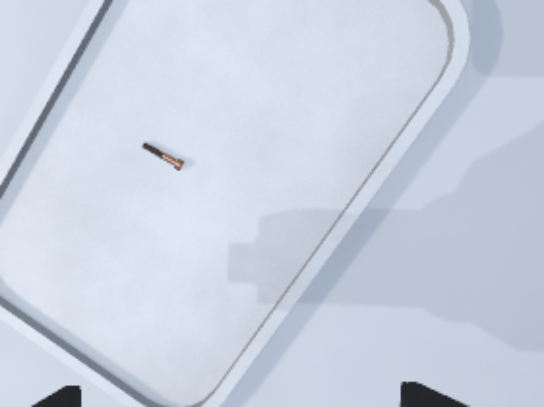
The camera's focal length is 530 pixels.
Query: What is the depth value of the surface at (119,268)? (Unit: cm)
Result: Somewhere near 23.4 cm.
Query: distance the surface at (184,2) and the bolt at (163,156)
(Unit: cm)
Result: approx 6.5 cm
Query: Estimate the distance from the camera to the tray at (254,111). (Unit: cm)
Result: It's 22.9 cm away.
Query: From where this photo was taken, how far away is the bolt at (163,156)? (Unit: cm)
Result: Looks like 22.7 cm.
